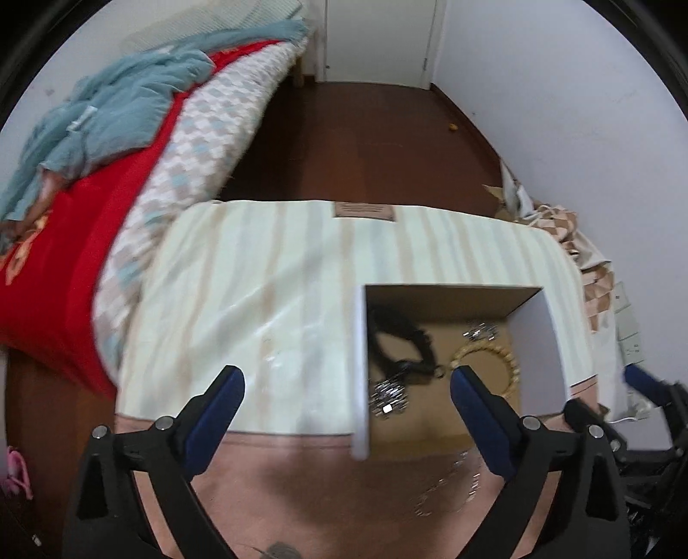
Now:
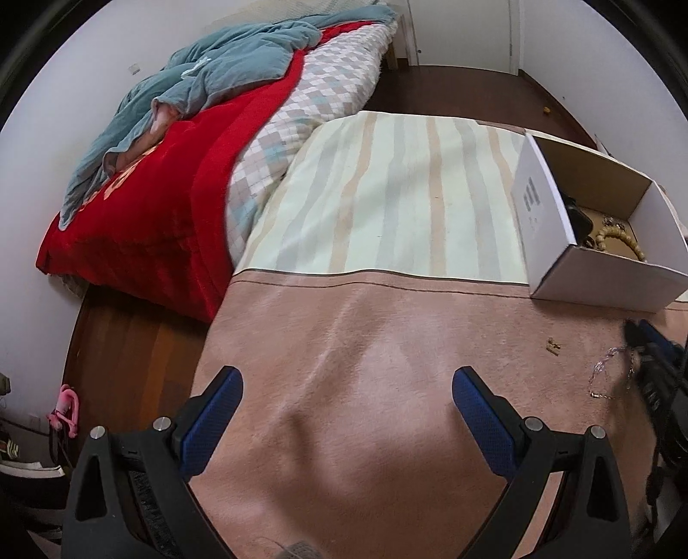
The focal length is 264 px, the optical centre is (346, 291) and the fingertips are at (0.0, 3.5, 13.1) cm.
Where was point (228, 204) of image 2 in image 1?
[97, 340]
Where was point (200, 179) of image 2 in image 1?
[70, 315]
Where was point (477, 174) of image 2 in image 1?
[317, 301]
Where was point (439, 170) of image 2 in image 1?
[272, 304]
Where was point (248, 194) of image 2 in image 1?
[111, 329]
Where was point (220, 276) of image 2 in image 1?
[108, 388]
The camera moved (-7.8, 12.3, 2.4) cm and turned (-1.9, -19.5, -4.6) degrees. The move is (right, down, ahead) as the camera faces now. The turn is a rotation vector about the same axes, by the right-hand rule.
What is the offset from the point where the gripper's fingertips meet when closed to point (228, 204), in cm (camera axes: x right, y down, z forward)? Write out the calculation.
Match in image 1: (97, 340)
Lens distortion: too large to triangulate
Depth by eye: about 25.7 cm
Right of the camera: about -12.8 cm
Down from the camera: about -9.5 cm
From the fingertips = (right, down, depth) - fingertips = (-12.8, -9.5, 25.7) - (0.0, 3.5, 13.1) = (-12.8, -13.0, 12.6) cm
If I closed now, would that point be between the fingertips? no
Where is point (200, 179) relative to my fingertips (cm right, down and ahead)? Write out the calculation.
Match in image 1: (70, 315)
Lens distortion: too large to triangulate
Depth by eye: about 24.9 cm
Right of the camera: about -16.6 cm
Down from the camera: about -12.9 cm
From the fingertips = (right, down, depth) - fingertips = (-16.6, -12.9, 24.9) - (0.0, 3.5, 13.1) = (-16.6, -16.4, 11.8) cm
If I closed now, would that point be between the fingertips? no
